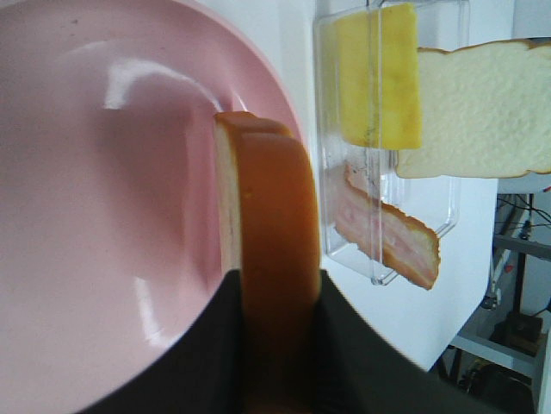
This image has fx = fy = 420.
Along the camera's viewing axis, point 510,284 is 3484 mm out.
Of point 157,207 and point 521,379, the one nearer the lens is point 157,207.
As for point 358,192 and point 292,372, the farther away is point 358,192.
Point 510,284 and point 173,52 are 3921 mm apart.
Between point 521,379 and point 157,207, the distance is 2434 mm.
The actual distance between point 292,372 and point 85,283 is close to 133 mm.
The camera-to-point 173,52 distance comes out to 196 mm.
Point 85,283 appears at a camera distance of 192 mm.
